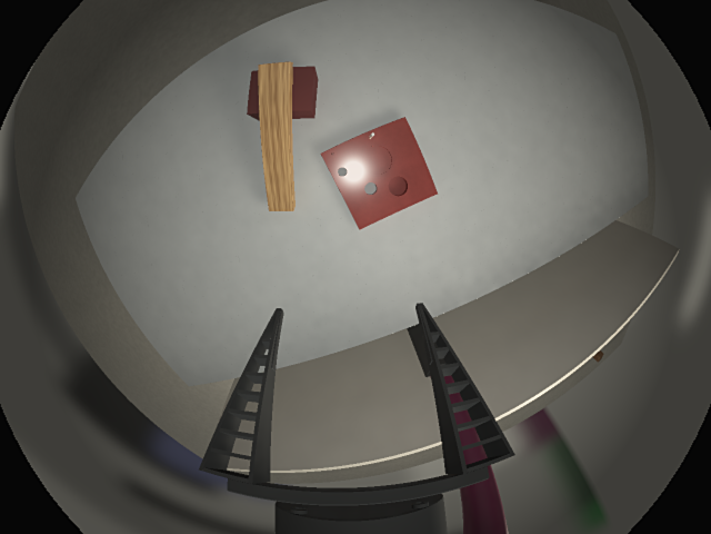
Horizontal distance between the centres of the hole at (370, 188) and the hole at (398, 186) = 5 cm
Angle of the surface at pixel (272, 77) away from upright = 69°
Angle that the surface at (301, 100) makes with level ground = 0°
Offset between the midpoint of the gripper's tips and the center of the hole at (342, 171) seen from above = 7 cm
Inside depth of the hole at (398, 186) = 1 cm
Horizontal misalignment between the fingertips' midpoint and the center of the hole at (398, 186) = 10 cm
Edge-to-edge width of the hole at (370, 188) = 2 cm
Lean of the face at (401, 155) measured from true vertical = 90°
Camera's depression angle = 67°
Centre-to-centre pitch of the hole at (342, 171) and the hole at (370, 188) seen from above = 5 cm
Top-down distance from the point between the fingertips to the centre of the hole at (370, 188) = 6 cm
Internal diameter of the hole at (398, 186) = 3 cm
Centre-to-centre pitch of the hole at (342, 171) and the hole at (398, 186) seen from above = 10 cm
